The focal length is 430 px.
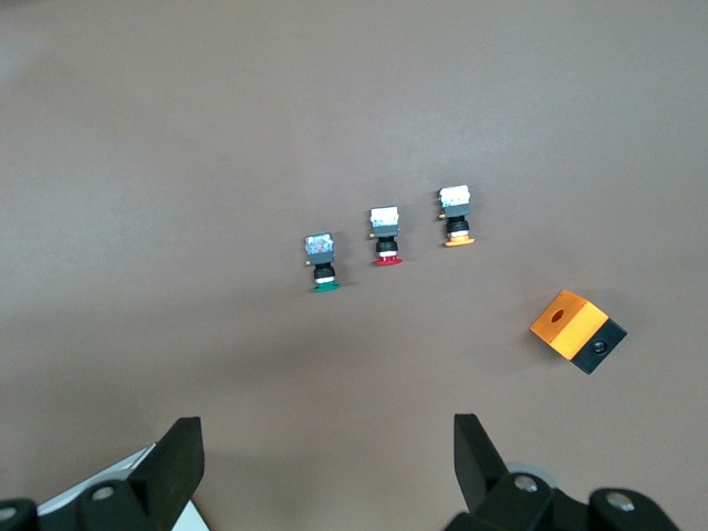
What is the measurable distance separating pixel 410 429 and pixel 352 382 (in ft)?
0.37

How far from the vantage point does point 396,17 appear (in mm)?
546

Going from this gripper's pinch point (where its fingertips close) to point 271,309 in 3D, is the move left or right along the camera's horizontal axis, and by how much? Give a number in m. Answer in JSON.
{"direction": "left", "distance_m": 0.111}

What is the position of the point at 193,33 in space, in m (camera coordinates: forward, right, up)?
(0.564, -0.218, 0.311)

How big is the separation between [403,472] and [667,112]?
0.61 metres

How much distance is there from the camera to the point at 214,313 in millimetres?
623

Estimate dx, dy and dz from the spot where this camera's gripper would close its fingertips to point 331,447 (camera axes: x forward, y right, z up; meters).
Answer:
(0.479, -0.027, -0.212)

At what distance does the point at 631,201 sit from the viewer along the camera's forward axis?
1.850 feet

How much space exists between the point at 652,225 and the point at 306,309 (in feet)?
1.58

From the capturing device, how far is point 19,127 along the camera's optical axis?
59.8 centimetres

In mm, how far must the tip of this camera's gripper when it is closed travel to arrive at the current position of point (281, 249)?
457

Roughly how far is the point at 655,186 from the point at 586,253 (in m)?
0.12

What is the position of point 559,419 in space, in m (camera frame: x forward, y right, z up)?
(0.615, 0.293, -0.221)

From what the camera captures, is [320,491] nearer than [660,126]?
No

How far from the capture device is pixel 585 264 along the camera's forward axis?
580 mm

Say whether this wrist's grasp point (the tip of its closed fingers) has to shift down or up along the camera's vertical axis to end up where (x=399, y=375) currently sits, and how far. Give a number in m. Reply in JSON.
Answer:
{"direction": "down", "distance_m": 0.097}

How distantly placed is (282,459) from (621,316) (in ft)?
1.75

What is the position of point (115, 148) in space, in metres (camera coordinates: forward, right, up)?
(0.594, -0.337, 0.166)

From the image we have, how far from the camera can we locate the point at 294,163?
1.913 feet

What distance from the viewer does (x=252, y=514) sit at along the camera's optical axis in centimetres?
66.8

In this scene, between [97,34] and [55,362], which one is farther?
[55,362]

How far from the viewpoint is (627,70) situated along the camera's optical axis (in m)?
0.54

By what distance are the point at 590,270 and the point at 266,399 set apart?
0.50m

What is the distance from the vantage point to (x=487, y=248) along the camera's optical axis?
585 mm
